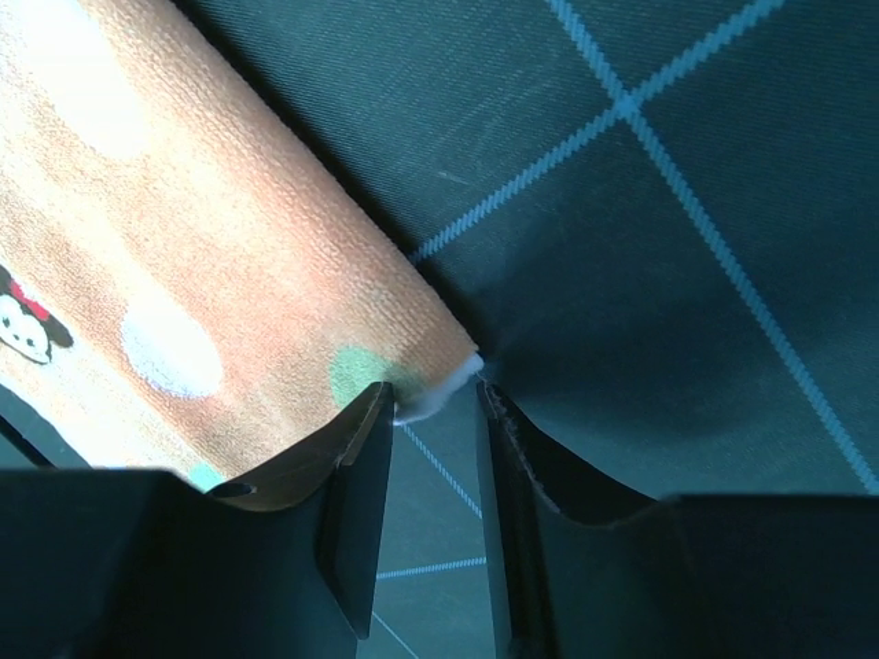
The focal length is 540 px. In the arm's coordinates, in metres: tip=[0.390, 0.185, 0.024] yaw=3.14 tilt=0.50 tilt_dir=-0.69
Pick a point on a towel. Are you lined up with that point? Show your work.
Towel: pixel (202, 298)
Going straight down, the gripper lands at: (431, 393)
Error right in the image ≈ -0.079 m
Error up in the image ≈ 0.013 m
Image right, in the arm's axes = (cos(yaw), sin(yaw)) = (cos(3.14), sin(3.14)) = (-1.000, 0.002)
Image up, in the arm's axes = (-sin(yaw), cos(yaw)) = (-0.002, -1.000)
Move = error right × image right + error up × image up = -0.079 × (-1.000, 0.002) + 0.013 × (-0.002, -1.000) = (0.079, -0.013) m
New position = tip + move = (0.390, 0.185) + (0.079, -0.013) = (0.469, 0.172) m
Length of the move = √(0.079² + (-0.013)²) = 0.080 m
Lined up (within 0.02 m)? 0.080 ≥ 0.02, so no
